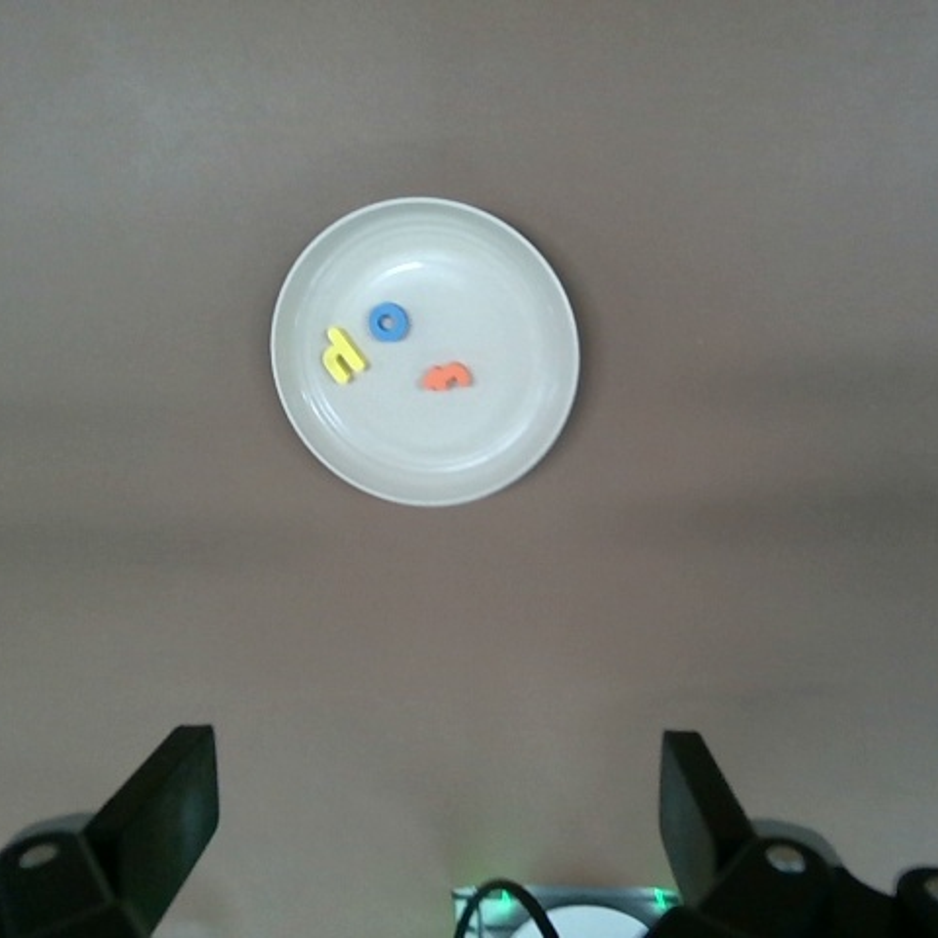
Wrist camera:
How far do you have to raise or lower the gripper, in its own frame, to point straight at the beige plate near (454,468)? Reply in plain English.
Should be 0.8 in up.
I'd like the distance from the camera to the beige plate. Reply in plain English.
I'd say 20.7 in.
